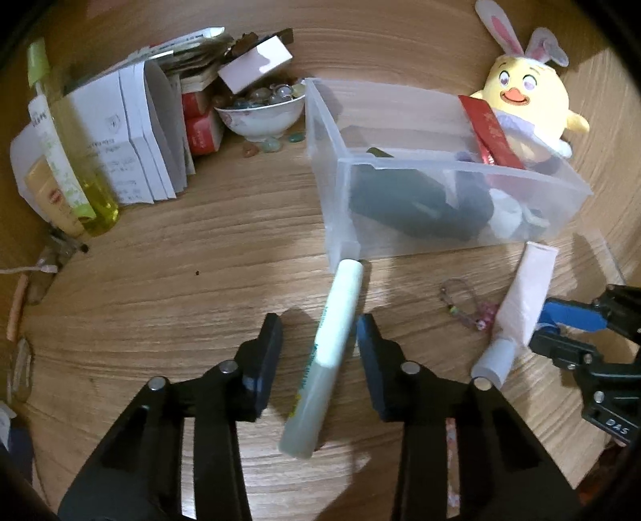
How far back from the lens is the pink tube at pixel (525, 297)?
12.1 centimetres

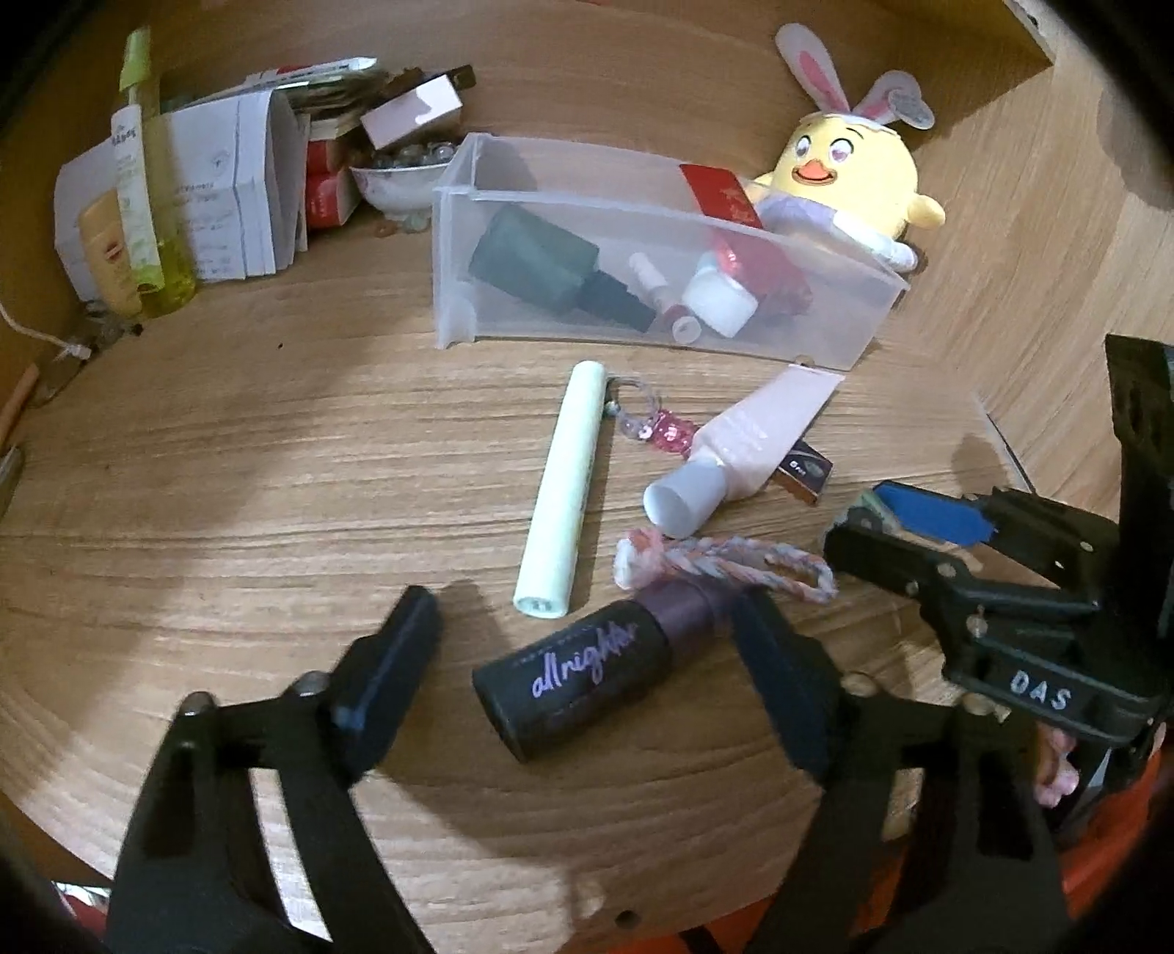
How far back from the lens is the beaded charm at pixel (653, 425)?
18.2 centimetres

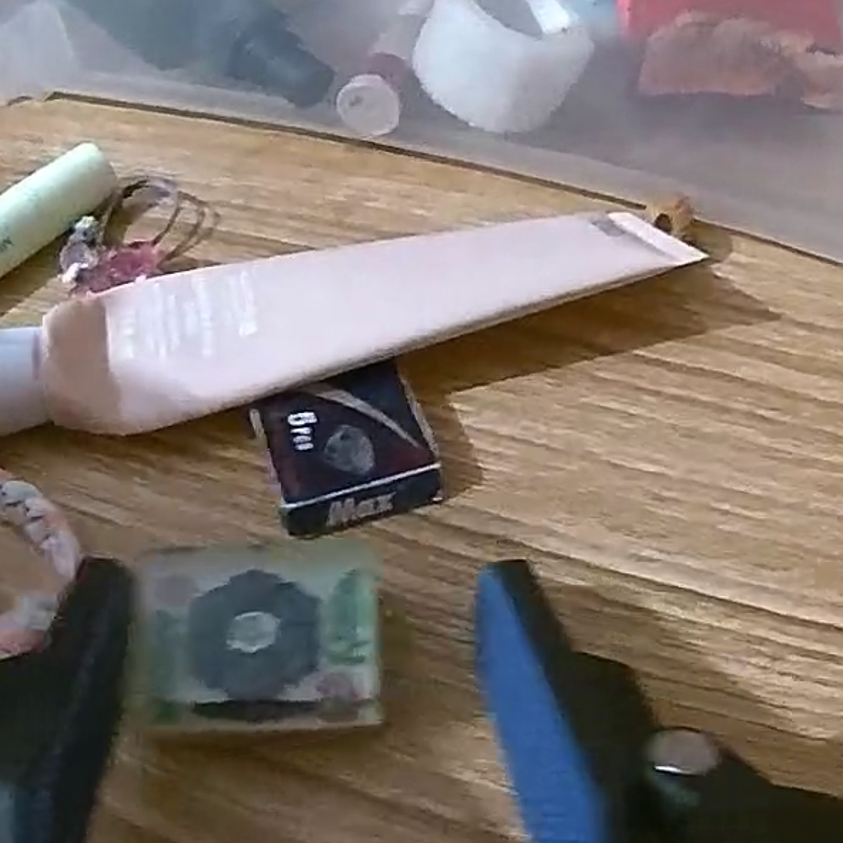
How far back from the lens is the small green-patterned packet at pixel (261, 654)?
11.4 centimetres

